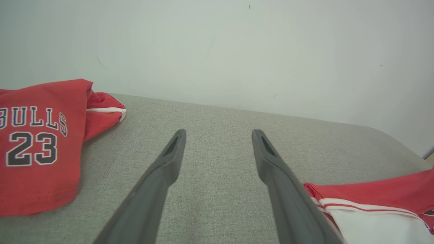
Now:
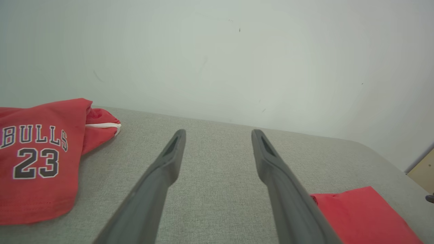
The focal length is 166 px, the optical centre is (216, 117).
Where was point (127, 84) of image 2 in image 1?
[131, 70]
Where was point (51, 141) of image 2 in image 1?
[48, 124]
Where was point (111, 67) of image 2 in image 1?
[114, 51]
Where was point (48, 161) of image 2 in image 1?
[45, 146]
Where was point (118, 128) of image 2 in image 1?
[123, 114]
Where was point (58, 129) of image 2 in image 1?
[56, 112]
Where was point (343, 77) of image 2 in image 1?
[361, 59]
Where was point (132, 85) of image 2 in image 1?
[136, 71]
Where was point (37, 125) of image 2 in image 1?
[32, 107]
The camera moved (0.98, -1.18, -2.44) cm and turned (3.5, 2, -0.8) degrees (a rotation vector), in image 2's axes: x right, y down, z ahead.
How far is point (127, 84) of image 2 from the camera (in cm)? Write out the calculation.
Match in image 1: (131, 70)
Lens distortion: small
With the camera's turn undone = (131, 70) rotated by (-3.5, -2, 0.8) degrees = (126, 79)
Shift in y = 79 - 84 = -5 px, too small to triangulate
Depth: about 51.1 cm
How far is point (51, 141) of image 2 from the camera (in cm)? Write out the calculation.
Match in image 1: (48, 124)
Lens distortion: too large to triangulate
Depth: about 17.4 cm
